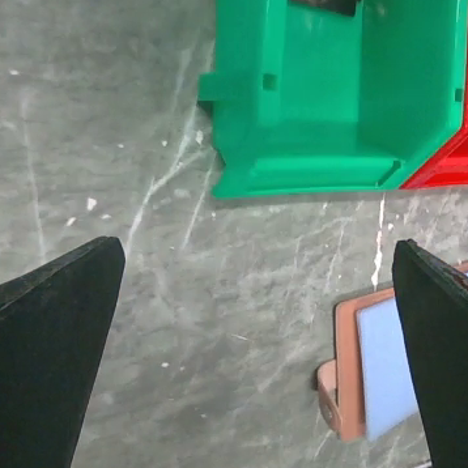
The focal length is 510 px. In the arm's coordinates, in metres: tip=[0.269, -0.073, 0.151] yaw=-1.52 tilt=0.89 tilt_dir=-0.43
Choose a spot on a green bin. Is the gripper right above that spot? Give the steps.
Green bin: at (323, 98)
Where the gripper would land: (148, 197)
Error right in the picture ≈ 0.110 m
Error up in the picture ≈ 0.055 m
Picture right, in the arm's axes = (cos(yaw), sin(yaw)) = (cos(-1.52), sin(-1.52)) = (0.051, -0.999)
Picture up, in the arm's axes = (-sin(yaw), cos(yaw)) = (0.999, 0.051)
Move = error right × picture right + error up × picture up = 0.110 × (0.051, -0.999) + 0.055 × (0.999, 0.051) = (0.061, -0.107) m
New position = tip + move = (0.269, -0.073) + (0.061, -0.107) = (0.330, -0.180) m
Length of the move = √(0.061² + (-0.107)²) = 0.123 m
Lined up (within 0.02 m)? 0.123 ≥ 0.02, so no
